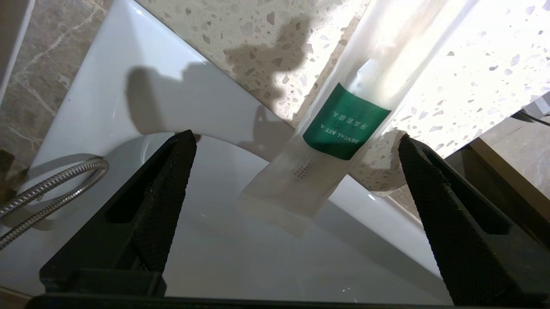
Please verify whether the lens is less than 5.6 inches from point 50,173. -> No.
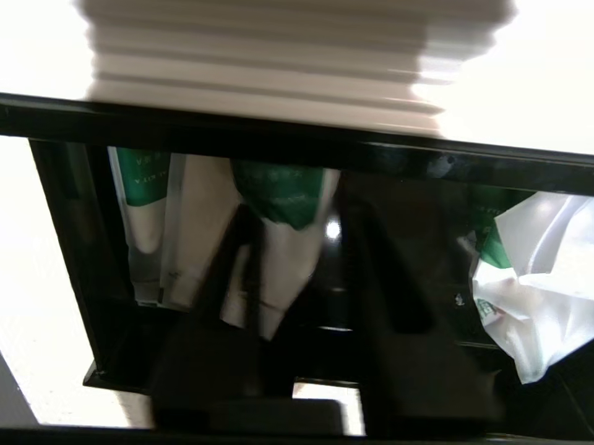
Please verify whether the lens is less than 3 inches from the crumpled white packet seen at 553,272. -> No.
